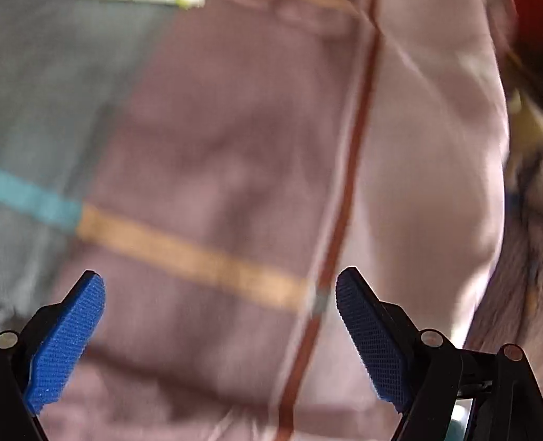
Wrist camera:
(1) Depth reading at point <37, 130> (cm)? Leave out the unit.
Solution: 14
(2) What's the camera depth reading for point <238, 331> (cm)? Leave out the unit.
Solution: 17
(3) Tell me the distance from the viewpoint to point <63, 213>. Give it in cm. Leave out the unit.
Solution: 15
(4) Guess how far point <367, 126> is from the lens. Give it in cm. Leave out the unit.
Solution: 21
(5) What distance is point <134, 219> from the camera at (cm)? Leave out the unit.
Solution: 16
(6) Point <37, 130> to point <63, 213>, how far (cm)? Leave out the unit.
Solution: 5
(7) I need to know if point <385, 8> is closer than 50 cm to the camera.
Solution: yes
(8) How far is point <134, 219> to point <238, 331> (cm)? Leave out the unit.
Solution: 8
